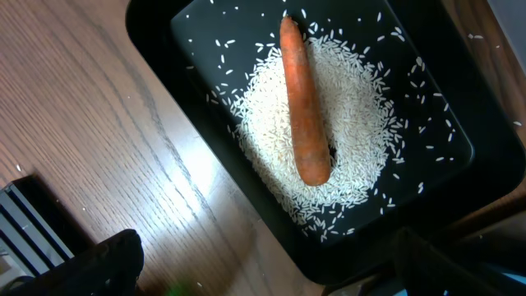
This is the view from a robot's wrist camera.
Input: What depth does the camera see the carrot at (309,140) at in centimetres?
Output: 20.7 centimeters.
Input: The black tray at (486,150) is on the left or the right of the end effector?
Output: Right.
Input: For alignment with the carrot, what lateral step should the arm take in centimetres?
Output: Right 3.5 centimeters.
Input: Would the hand remain short of the black tray following a 6 centimeters forward move along its axis? True or false?
Output: True.
